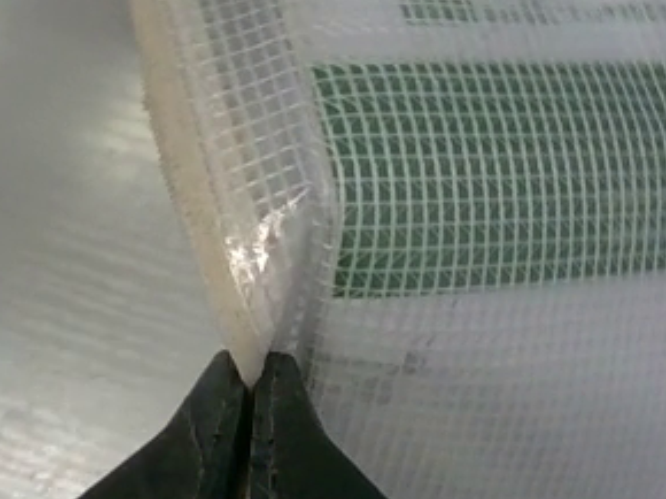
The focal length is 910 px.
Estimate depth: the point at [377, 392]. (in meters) 0.157 meters.
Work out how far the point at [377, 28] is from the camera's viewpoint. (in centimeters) 16.7 centimeters.
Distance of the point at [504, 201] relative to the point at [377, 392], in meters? 0.042 meters.
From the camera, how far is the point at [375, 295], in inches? 6.0 inches.
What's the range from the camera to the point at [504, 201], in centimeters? 16.7 centimeters.
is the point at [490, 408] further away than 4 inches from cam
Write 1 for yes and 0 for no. 1
